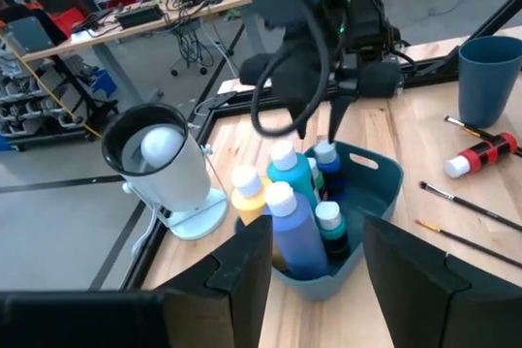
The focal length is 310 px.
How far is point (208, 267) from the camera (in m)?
0.07
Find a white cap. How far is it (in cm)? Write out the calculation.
Location: (281, 200)
Opposite edges: (274, 182), (286, 215)
Apparent span = √((286 - 274)² + (215 - 182)²) = 35 px
Actual span ≈ 3.4 cm
Distance = focal length · actual span / apparent span = 310 · 3.4 / 35 = 30.1 cm
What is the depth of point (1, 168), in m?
2.80
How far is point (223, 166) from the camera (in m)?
0.62
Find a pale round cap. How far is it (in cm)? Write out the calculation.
Location: (244, 178)
Opposite edges: (239, 166), (253, 195)
Apparent span = √((253 - 239)² + (195 - 166)²) = 32 px
Actual span ≈ 3.4 cm
Distance = focal length · actual span / apparent span = 310 · 3.4 / 32 = 32.9 cm
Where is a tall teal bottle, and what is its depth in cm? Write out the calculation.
Location: (290, 166)
Opposite edges: (270, 150), (317, 197)
Apparent span = √((317 - 270)² + (197 - 150)²) = 66 px
Actual span ≈ 8.0 cm
Distance = focal length · actual span / apparent span = 310 · 8.0 / 66 = 37.6 cm
